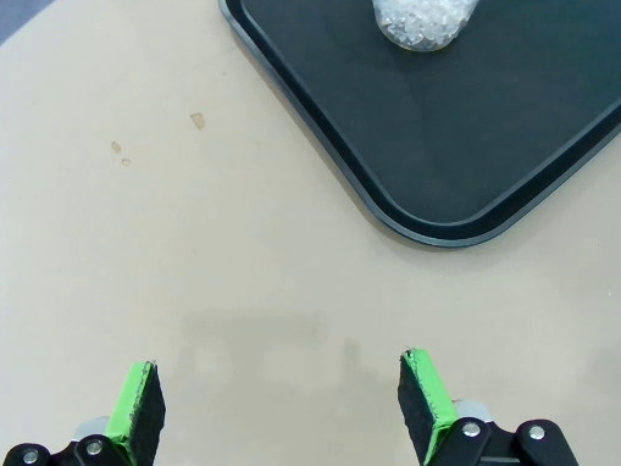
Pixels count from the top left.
Query: Depth of point (x=214, y=188) from the viewer?
Result: 25.8 centimeters
Query: Where along the depth axis is point (x=248, y=325), counting from the camera?
Result: 24.6 centimeters
Query: Point (x=309, y=121) — depth?
Result: 25.4 centimeters
Query: How far into the scene is point (x=88, y=459), counting from the camera?
Result: 8.2 centimeters
